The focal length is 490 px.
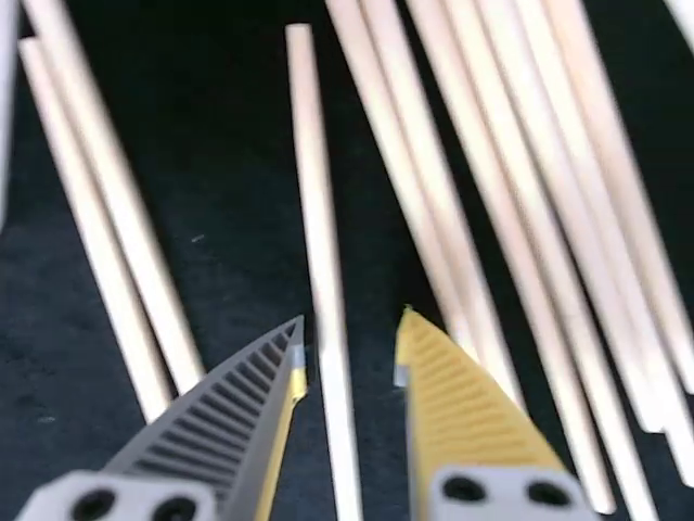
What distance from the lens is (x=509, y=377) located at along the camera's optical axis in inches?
5.60

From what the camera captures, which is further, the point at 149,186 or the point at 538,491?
the point at 149,186

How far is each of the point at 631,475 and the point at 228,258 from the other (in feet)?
0.452

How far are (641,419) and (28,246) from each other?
0.608ft

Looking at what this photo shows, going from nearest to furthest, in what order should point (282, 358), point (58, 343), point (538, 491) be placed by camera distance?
point (538, 491), point (282, 358), point (58, 343)

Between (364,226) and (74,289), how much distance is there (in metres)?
0.088

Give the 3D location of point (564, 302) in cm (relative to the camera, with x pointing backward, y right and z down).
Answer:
(-13.4, 6.0, 1.2)

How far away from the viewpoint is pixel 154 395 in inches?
6.03

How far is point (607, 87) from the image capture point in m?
0.116

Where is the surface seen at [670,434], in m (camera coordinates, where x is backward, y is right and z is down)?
(-0.145, 0.096, 0.052)

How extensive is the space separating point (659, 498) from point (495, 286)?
0.303 feet

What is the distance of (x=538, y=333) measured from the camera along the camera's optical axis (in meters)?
0.138

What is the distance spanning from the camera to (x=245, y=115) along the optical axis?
0.409 ft

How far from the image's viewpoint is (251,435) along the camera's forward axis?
9.2 cm

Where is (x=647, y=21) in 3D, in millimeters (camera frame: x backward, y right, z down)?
(-111, 69, -54)

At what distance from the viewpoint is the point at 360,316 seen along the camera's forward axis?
0.142 meters

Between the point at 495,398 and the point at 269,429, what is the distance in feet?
0.148

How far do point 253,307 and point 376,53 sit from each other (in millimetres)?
77

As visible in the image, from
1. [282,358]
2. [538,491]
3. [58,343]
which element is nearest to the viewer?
[538,491]

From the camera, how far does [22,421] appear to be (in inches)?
6.44

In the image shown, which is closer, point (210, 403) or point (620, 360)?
point (210, 403)

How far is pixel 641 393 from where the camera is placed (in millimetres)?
140
